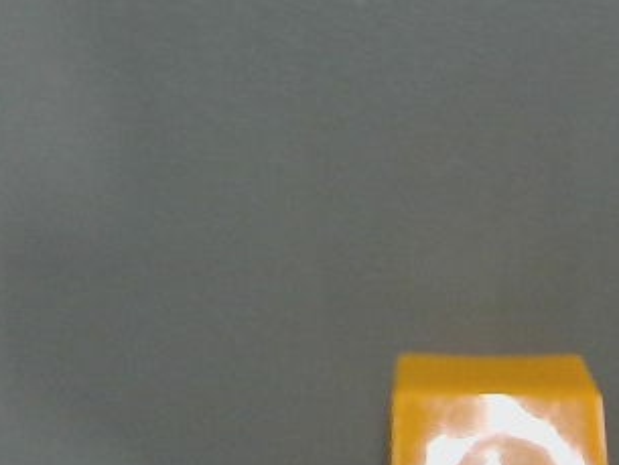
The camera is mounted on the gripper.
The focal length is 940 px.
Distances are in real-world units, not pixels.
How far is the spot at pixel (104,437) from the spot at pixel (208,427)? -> 1.9 centimeters
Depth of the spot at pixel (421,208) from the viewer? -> 16.9 centimeters
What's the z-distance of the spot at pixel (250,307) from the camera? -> 17.5 centimeters
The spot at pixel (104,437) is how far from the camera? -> 18.1 centimeters
